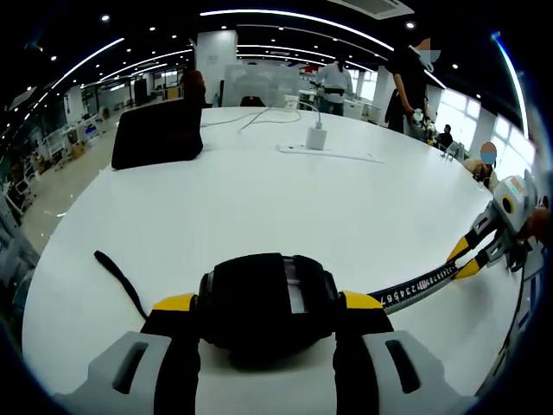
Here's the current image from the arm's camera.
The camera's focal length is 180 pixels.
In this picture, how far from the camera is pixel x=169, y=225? 0.210 metres.
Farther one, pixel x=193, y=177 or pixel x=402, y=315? Pixel x=193, y=177.
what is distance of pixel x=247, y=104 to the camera 0.895 metres.
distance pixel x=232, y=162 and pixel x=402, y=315 0.363 metres.
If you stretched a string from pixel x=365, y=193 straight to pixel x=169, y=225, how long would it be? 0.320 metres.
